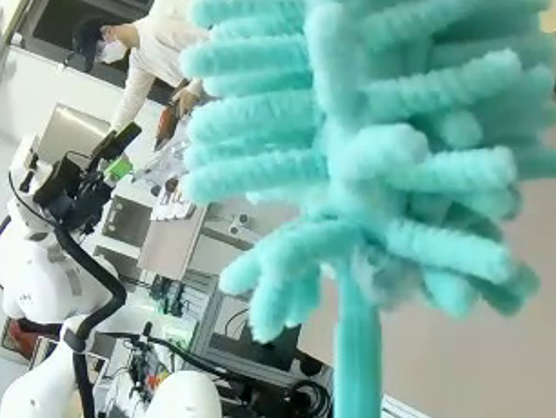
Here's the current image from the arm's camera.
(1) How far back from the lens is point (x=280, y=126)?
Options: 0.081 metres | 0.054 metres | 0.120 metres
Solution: 0.120 metres
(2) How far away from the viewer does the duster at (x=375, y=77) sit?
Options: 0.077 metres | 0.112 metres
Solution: 0.112 metres
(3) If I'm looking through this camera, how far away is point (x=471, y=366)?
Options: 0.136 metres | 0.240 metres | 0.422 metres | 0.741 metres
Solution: 0.741 metres
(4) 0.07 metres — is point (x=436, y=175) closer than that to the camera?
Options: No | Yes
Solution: No
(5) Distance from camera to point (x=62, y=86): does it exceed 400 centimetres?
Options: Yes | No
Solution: Yes
